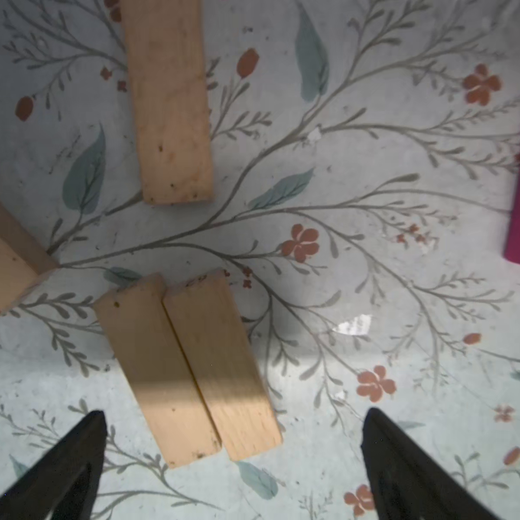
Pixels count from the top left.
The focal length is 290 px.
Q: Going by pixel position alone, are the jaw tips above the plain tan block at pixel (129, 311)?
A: No.
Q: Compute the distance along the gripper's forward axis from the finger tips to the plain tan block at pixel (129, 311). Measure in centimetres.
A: Estimated 2.5 centimetres.
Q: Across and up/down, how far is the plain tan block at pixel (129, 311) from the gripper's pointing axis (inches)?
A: It's 1.5 inches to the left and 0.9 inches up in the gripper's frame.
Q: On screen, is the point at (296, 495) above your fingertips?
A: No.
